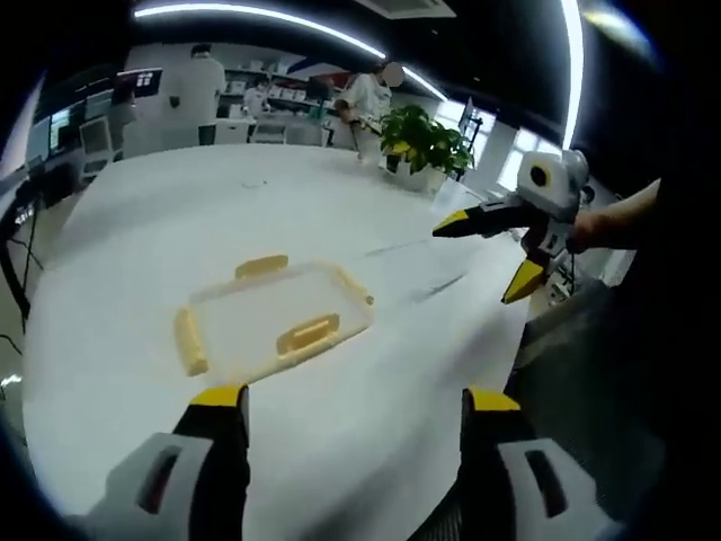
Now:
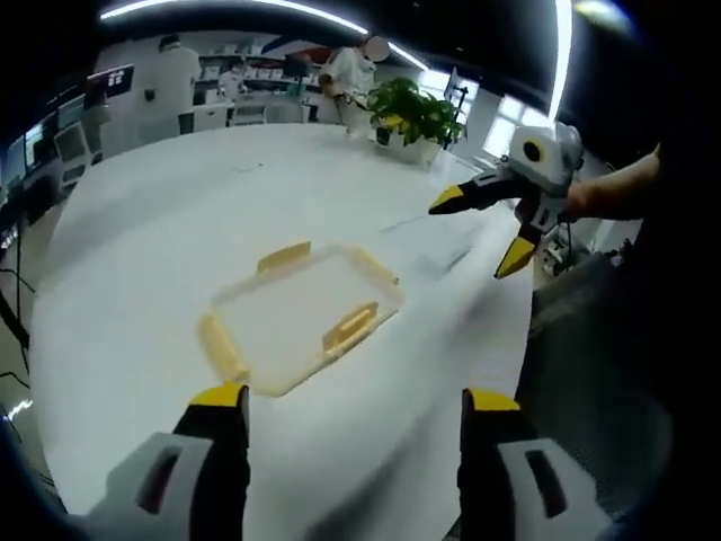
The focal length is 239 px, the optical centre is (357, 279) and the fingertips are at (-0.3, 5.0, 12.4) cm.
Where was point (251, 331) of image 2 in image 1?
[220, 329]
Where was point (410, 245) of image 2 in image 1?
[396, 269]
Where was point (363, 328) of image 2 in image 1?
[323, 339]
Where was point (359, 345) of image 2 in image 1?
[320, 355]
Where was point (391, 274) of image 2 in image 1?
[365, 293]
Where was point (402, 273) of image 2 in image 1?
[379, 293]
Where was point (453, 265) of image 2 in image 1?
[438, 291]
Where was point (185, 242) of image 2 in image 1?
[180, 245]
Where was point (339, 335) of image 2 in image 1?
[293, 341]
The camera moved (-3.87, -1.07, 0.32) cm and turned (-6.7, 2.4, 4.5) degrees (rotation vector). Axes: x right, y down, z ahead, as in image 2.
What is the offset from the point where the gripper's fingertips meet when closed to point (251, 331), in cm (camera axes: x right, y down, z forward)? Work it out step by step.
Same point in image 1: (220, 329)
Lens distortion: too large to triangulate
Depth: about 18.1 cm
Right of the camera: about -8.7 cm
Down from the camera: about 4.3 cm
Offset = (right, down, depth) - fingertips = (-8.7, 4.3, 18.1) - (-0.3, 5.0, 12.4) = (-8.4, -0.7, 5.7) cm
Would closing now pinch that exact spot? no
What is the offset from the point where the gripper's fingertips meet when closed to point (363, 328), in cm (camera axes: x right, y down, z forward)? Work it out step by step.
Same point in image 1: (323, 339)
Lens distortion: small
Without the rotation = (323, 339) rotated by (6.7, -2.4, -4.5) degrees = (317, 313)
Parallax in x = 317 - 363 = -46 px
Pixels from centre = 317 - 357 = -40 px
Depth = (focal length * move right - pixels from centre * move ahead) / parallax = (239 * (-3.87) - (-40) * 0.32) / (-46) = (-924.93 - (-12.8)) / (-46) = -912.13 / (-46) = 19.8 cm
Right of the camera = (x - centre x) * depth / focal length = (363 - 357) * 19.8 / 239 = 0.5 cm
Down from the camera = (y - centre y) * depth / focal length = (328 - 279) * 19.8 / 239 = 4.1 cm
Offset = (right, down, depth) - fingertips = (0.5, 4.1, 19.8) - (-0.3, 5.0, 12.4) = (0.8, -0.9, 7.4) cm
Would closing now pinch that exact spot? no
